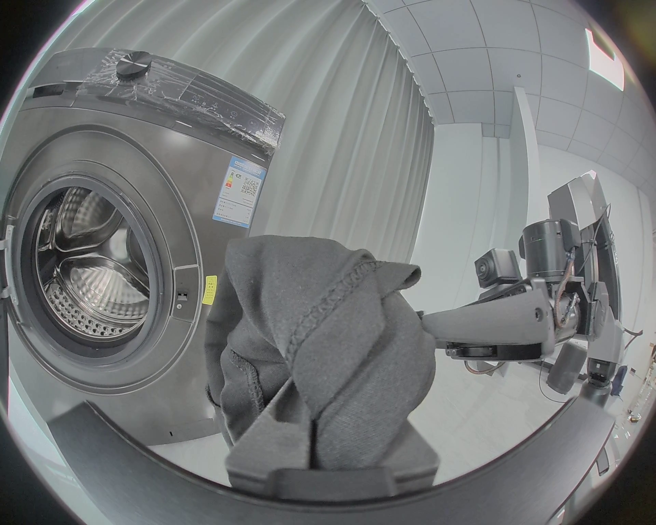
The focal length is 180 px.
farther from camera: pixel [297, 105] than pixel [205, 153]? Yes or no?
Yes.

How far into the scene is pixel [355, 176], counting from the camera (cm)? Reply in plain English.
Its depth is about 108.3 centimetres.

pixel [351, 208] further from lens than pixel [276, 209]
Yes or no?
Yes.

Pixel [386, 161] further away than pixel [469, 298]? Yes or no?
No.

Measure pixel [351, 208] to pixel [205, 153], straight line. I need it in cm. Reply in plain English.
About 101.0 centimetres, straight-line.

